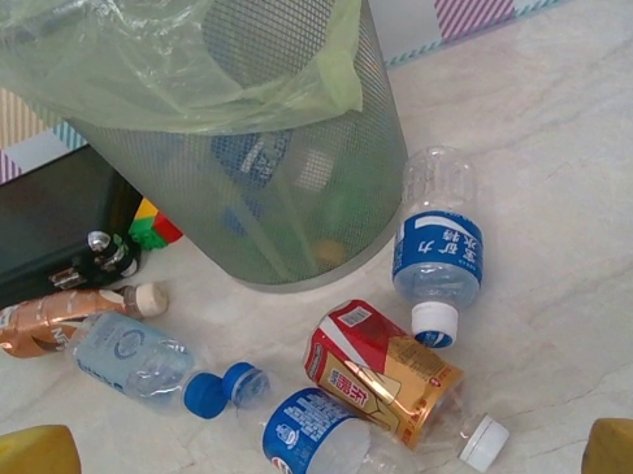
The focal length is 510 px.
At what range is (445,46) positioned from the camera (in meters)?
0.630

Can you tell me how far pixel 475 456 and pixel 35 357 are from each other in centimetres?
46.1

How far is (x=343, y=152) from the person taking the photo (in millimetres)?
362

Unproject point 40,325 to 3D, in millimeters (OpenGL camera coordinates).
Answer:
(-260, -83, -478)

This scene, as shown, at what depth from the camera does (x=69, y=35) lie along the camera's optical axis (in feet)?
0.779

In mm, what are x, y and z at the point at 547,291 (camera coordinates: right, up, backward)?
(167, -39, -364)

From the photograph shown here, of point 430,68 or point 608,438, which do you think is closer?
point 608,438

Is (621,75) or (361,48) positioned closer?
(361,48)

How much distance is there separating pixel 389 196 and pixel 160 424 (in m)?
0.270

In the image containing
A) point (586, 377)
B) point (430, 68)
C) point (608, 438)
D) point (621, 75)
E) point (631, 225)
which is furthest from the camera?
point (430, 68)

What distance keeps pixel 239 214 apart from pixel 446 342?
168mm

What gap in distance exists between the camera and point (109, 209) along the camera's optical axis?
0.547 metres

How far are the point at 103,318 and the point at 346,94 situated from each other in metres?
0.294

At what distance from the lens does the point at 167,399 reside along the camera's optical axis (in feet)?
1.290

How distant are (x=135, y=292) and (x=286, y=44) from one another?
312mm

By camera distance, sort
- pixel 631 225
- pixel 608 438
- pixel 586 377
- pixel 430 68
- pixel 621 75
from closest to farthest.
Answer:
pixel 608 438 < pixel 586 377 < pixel 631 225 < pixel 621 75 < pixel 430 68

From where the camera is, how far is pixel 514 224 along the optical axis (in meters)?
0.412

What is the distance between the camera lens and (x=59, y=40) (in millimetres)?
241

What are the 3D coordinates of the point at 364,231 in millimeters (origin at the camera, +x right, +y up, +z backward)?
(40, 4, -422)

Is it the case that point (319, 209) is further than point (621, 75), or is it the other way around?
point (621, 75)

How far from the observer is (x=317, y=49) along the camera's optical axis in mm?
280

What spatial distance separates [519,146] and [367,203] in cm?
16.3

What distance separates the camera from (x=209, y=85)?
247mm
